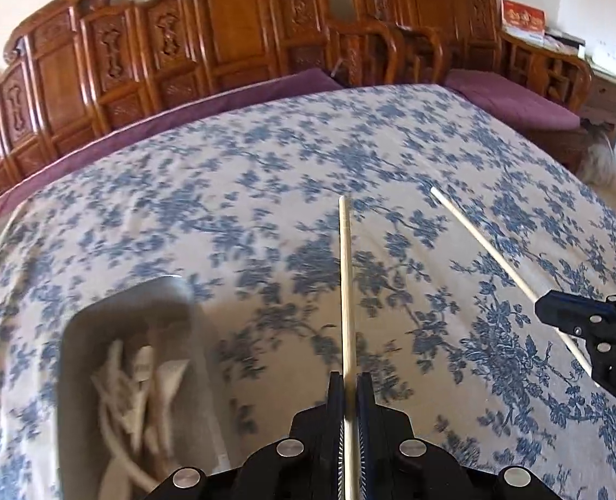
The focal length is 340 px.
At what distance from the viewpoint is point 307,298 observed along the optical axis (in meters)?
0.272

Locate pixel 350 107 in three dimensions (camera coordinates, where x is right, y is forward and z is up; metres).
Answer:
(0.069, 0.571, 0.262)

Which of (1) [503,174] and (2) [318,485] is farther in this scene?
(1) [503,174]

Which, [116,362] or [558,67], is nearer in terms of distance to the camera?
[116,362]

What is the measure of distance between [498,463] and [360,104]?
1.952ft

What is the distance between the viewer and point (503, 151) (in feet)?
1.433

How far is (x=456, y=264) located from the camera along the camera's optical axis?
282mm

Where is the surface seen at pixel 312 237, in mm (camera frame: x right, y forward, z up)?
(4, 325, 12)

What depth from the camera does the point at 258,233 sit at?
1.109 ft

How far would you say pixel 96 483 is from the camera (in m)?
0.156

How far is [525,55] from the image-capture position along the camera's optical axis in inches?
41.45

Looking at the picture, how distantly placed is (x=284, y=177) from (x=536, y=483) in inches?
15.64

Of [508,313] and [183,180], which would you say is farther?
[183,180]

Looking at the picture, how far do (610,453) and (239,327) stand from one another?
0.314m

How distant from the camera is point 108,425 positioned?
0.185 metres

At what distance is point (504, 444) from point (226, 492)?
192 mm

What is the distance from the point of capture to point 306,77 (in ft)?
3.604

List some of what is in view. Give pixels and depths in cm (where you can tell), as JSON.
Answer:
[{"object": "pale wooden chopstick", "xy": [347, 300]}, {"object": "grey tray", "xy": [80, 343], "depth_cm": 22.0}]
